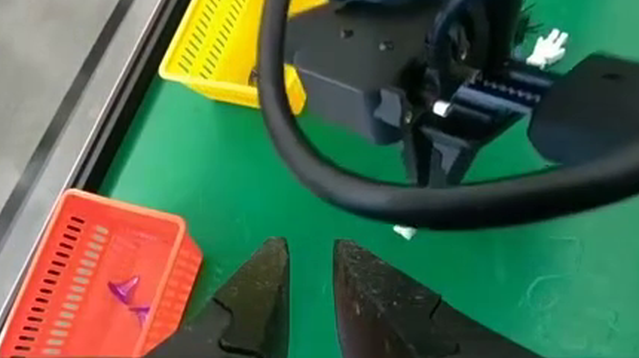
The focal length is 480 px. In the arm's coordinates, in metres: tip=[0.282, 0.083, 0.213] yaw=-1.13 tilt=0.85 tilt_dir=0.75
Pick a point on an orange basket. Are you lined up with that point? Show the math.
Orange basket: at (103, 297)
Spot straight below the gripper: (400, 349)
Gap right in the image ≈ -0.221 m
Gap up in the image ≈ 0.046 m
Image right, in the arm's axes = (cos(yaw), sin(yaw)) = (cos(-1.13), sin(-1.13)) = (0.427, -0.904)
Image up, in the arm's axes = (-sin(yaw), cos(yaw)) = (0.904, 0.427)
Move = gap right · image right + gap up · image up = -0.221 · (0.427, -0.904) + 0.046 · (0.904, 0.427) = (-0.053, 0.219) m
New position = tip + move = (0.282, 0.083) + (-0.053, 0.219) = (0.229, 0.302) m
Distance to move = √((-0.053)² + 0.219²) = 0.225 m
Lined up (within 0.02 m)? 0.225 ≥ 0.02, so no
